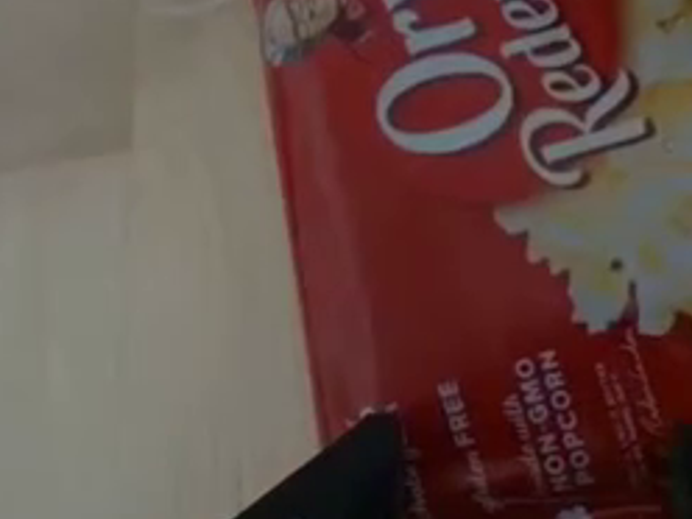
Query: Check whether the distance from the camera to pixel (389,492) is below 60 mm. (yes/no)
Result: No
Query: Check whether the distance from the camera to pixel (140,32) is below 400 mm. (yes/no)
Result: Yes
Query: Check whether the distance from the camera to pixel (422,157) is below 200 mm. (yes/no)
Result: Yes
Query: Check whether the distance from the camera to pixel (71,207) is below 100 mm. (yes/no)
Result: No
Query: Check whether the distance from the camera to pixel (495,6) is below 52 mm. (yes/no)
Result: No
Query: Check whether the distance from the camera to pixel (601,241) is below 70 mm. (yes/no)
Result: No
